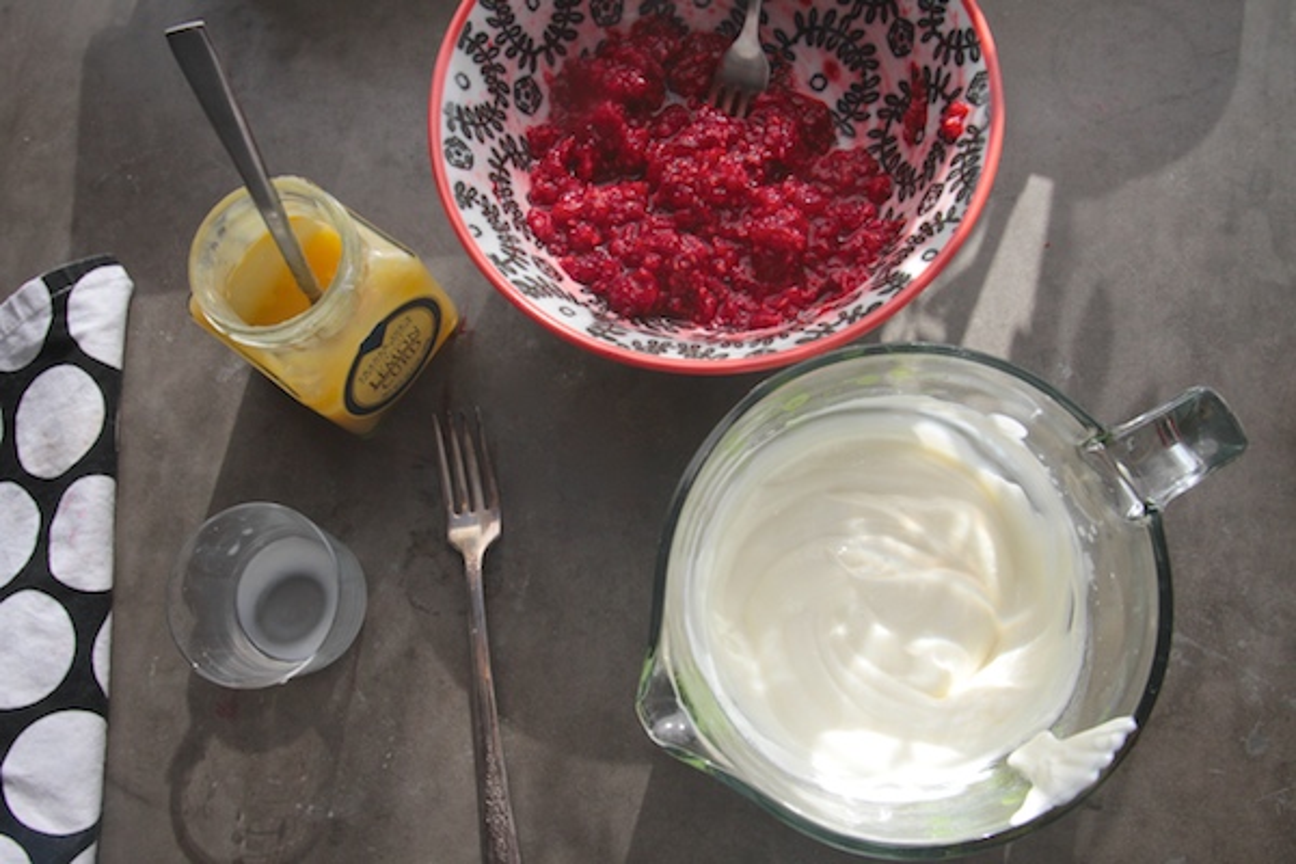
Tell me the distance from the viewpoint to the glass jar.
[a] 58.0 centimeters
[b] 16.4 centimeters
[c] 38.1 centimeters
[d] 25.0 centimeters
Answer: a
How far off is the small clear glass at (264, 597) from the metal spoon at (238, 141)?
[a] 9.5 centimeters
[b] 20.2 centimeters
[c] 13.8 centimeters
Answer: b
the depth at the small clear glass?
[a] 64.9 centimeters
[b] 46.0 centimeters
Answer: a
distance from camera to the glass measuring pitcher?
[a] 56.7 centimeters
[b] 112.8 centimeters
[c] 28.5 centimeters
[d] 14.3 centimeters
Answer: a
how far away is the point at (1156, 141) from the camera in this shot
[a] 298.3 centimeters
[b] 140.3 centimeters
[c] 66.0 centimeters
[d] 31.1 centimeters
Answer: c
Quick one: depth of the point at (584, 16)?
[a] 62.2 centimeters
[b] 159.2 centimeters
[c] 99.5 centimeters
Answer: a
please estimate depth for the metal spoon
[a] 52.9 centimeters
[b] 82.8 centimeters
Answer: a
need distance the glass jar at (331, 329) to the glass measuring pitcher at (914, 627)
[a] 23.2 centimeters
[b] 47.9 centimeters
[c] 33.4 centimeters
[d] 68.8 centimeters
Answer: a
